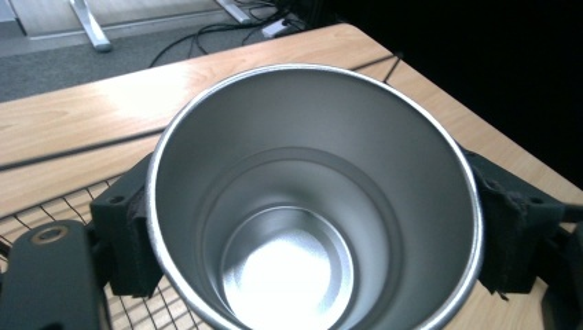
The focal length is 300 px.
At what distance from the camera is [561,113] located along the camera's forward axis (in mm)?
777

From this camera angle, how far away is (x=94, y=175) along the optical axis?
0.289 metres

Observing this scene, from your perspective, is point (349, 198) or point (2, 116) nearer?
point (349, 198)

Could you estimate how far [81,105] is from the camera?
0.340 m

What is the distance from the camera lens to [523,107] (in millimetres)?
852

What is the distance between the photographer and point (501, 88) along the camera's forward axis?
2.925 ft

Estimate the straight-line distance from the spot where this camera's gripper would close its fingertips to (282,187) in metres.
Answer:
0.015

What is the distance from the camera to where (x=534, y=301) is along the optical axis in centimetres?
29.4

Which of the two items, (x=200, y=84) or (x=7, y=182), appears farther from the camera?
(x=200, y=84)

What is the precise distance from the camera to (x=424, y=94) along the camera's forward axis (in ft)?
1.599

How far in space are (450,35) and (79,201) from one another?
3.737 feet

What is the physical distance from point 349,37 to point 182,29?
1.438m

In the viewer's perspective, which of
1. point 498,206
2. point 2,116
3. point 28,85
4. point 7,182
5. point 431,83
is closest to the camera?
point 498,206

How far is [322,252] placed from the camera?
0.114 m

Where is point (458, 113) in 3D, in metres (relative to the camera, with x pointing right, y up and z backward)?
(0.265, 0.082, -0.471)

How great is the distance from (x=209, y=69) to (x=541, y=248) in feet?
1.399

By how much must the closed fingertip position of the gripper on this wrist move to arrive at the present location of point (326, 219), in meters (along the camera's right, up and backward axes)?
(0.004, -0.019, -0.006)

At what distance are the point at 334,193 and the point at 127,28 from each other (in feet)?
6.144

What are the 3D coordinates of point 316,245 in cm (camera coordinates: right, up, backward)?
(1.0, -3.1, -11.6)

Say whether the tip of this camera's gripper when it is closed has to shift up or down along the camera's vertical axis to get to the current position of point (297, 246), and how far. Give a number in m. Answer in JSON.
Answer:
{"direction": "down", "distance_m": 0.029}

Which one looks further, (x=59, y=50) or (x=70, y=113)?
(x=59, y=50)

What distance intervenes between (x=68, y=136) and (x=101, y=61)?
4.455 feet

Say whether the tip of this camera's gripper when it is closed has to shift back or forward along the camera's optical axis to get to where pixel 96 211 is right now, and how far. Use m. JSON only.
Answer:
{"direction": "back", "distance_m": 0.047}

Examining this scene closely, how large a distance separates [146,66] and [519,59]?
1.482 metres

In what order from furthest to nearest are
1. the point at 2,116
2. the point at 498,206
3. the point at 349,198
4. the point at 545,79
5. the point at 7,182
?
the point at 545,79, the point at 2,116, the point at 7,182, the point at 349,198, the point at 498,206

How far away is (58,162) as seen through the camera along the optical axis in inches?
11.44

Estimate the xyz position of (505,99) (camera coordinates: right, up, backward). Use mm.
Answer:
(641, 197, -888)
